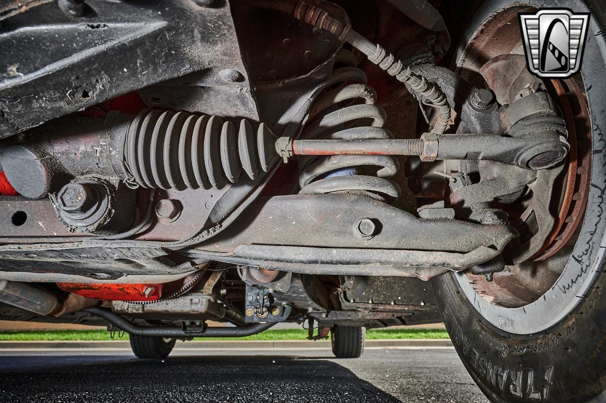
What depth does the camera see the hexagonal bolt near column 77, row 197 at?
19 inches
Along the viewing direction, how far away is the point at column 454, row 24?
26 inches
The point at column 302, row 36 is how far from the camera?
20 inches
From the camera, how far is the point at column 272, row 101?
21 inches
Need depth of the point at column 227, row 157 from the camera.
19 inches
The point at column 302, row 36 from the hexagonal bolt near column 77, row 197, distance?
12 inches
